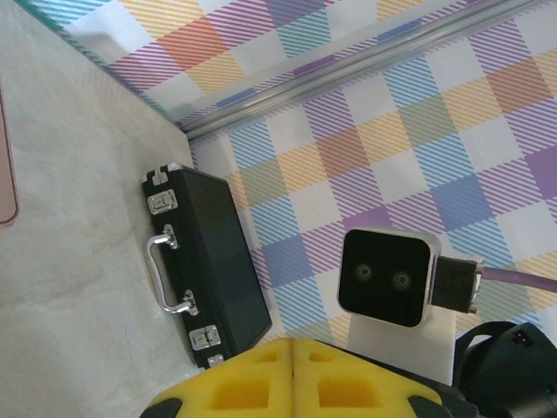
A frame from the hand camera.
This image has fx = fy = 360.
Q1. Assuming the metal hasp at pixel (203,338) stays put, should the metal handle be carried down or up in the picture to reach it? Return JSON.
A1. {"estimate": "down"}

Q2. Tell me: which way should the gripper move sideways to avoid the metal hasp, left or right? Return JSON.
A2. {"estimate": "right"}

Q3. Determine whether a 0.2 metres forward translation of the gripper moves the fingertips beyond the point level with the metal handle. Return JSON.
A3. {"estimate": false}

